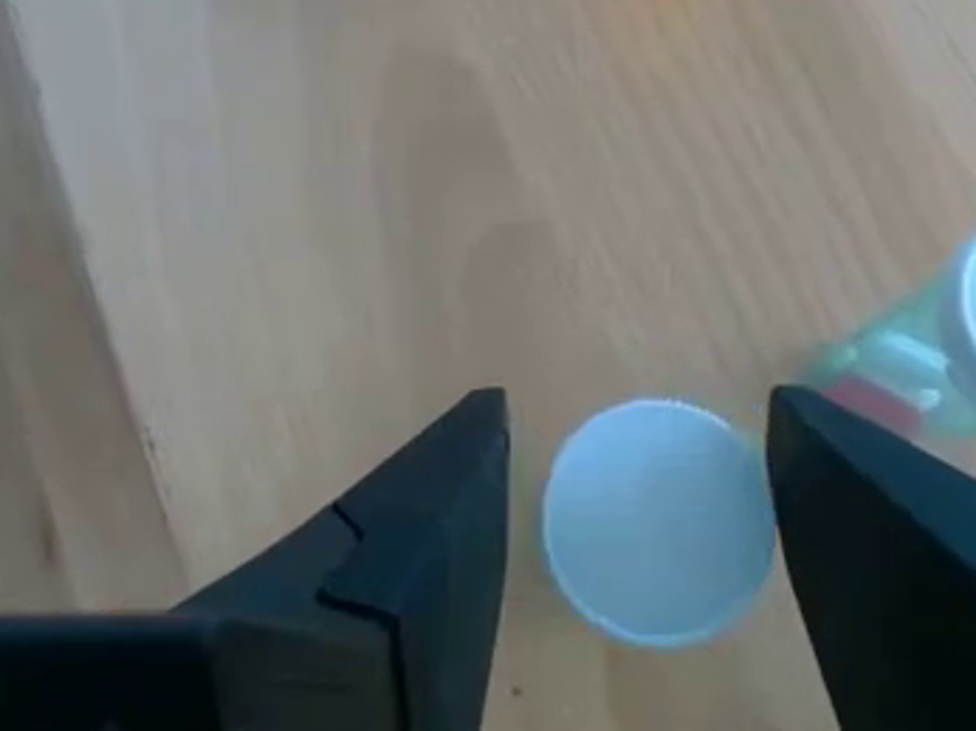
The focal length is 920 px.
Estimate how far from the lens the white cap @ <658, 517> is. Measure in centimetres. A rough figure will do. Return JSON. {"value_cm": 10}
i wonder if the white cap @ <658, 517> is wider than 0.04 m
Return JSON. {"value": false}
